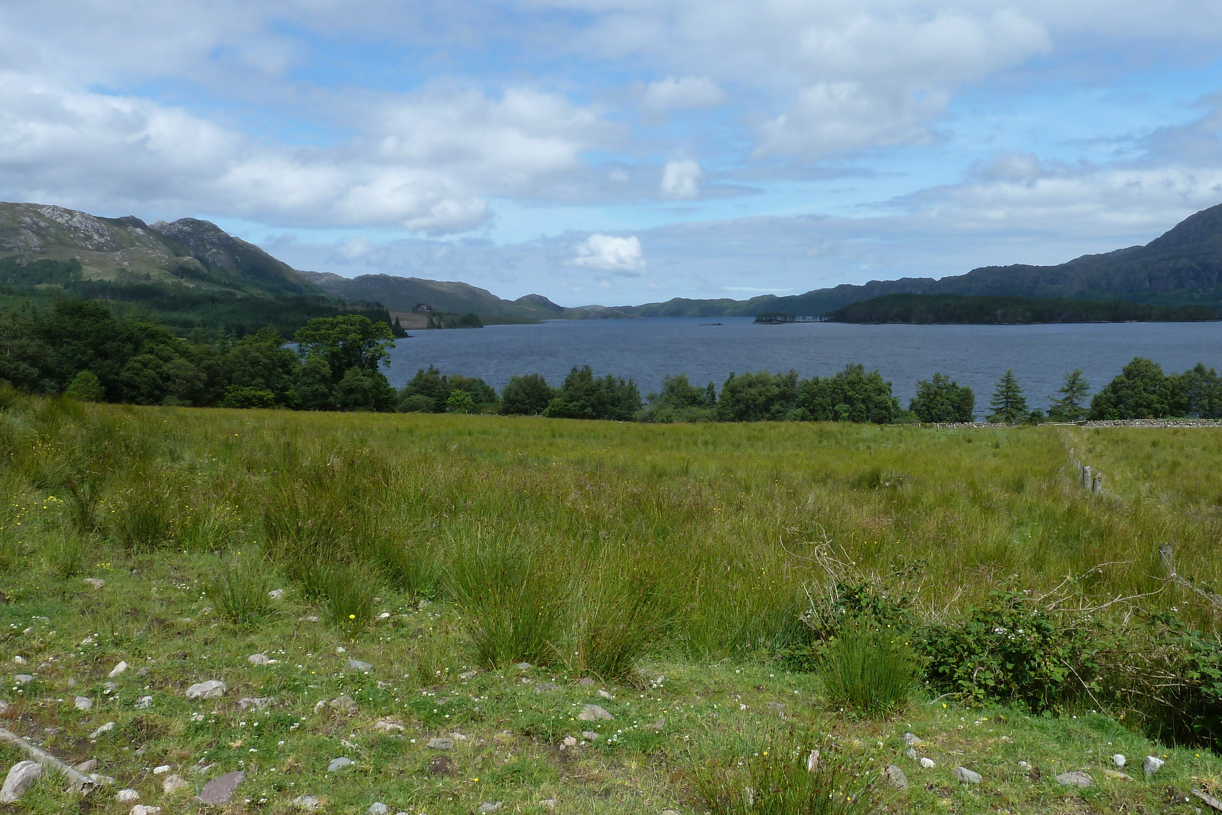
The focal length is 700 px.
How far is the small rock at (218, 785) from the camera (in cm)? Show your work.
Opposite edges: (198, 797), (245, 779)
True size ~ 20.4 cm
Size in pixels = sqrt((245 - 198)**2 + (797 - 779)**2) = 50 px
Depth = focal length * true size / size in pixels = 700 * 20.4 / 50 = 285.6 cm
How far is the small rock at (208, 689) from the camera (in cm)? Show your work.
Opposite edges: (185, 693), (225, 686)
True size ~ 21.5 cm
Size in pixels = sqrt((225 - 185)**2 + (693 - 686)**2) = 41 px
Depth = focal length * true size / size in pixels = 700 * 21.5 / 41 = 367.1 cm
